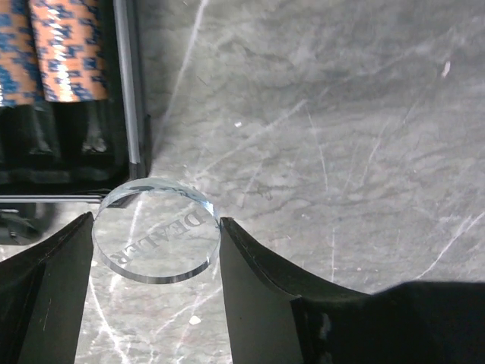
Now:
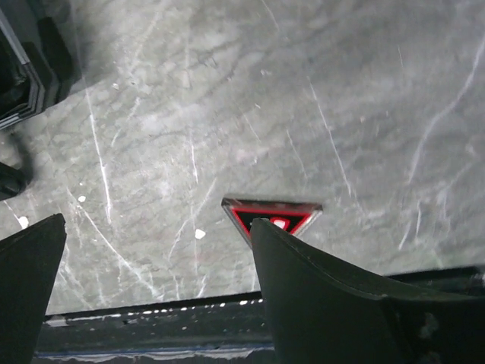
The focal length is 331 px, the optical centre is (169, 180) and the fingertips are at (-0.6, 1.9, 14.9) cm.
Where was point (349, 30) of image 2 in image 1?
[373, 209]
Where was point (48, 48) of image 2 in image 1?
[145, 145]
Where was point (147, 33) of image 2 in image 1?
[225, 156]
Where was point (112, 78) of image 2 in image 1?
[176, 177]
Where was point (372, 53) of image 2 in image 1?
[382, 229]
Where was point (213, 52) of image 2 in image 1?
[271, 189]
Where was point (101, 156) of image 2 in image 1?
[132, 238]
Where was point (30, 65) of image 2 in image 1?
[138, 166]
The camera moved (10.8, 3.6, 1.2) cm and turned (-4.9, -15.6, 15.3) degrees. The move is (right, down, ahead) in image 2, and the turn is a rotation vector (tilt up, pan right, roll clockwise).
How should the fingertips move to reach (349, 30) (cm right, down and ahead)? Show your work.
Match in image 1: (373, 209)
Lens distortion: small
With the camera's turn undone = (373, 209) rotated by (4.9, 15.6, -15.3) degrees = (524, 101)
Parallax in x = 524 - 349 = 175 px
Pixels from centre = 524 - 169 = 355 px
Depth = (focal length * move right - pixels from centre * move ahead) / parallax = (331 * 10.8 - 355 * 1.2) / 175 = (3574.8 - 426) / 175 = 3148.8 / 175 = 18.0 cm
Right of the camera ≈ 10.0 cm
Down from the camera ≈ -8.3 cm
From the fingertips = (right, down, depth) - fingertips = (10.0, -8.3, 18.0) - (-0.6, 1.9, 14.9) = (10.6, -10.2, 3.1) cm
Between the fingers? no
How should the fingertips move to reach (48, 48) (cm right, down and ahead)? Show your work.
Match in image 1: (145, 145)
Lens distortion: small
With the camera's turn undone = (145, 145) rotated by (4.9, 15.6, -15.3) degrees = (223, 111)
Parallax in x = 223 - 48 = 175 px
Pixels from centre = 223 - 169 = 54 px
Depth = (focal length * move right - pixels from centre * move ahead) / parallax = (331 * 10.8 - 54 * 1.2) / 175 = (3574.8 - 64.8) / 175 = 3510 / 175 = 20.1 cm
Right of the camera = (x - centre x) * depth / focal length = (48 - 169) * 20.1 / 331 = -7.3 cm
Down from the camera = (y - centre y) * depth / focal length = (48 - 180) * 20.1 / 331 = -8.0 cm
From the fingertips = (right, down, depth) - fingertips = (-7.3, -8.0, 20.1) - (-0.6, 1.9, 14.9) = (-6.7, -9.9, 5.2) cm
Between the fingers? no
